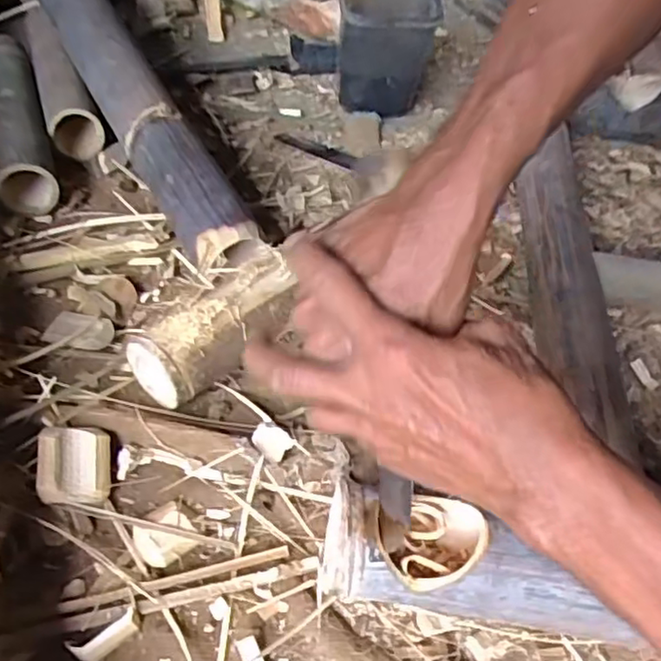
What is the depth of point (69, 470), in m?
0.456
